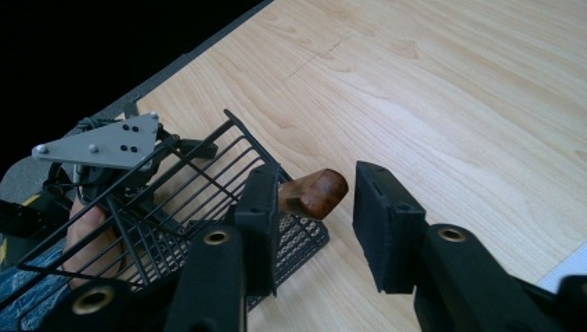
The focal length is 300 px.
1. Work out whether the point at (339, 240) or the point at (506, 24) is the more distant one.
point at (506, 24)
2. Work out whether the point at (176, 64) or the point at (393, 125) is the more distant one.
point at (176, 64)
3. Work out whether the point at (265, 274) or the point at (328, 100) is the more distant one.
point at (328, 100)
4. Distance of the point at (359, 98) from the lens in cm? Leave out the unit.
33.6
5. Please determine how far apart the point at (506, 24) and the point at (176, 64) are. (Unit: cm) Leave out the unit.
127.1
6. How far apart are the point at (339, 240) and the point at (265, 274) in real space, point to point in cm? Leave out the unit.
20.7
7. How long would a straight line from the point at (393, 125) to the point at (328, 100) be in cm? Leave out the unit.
8.1
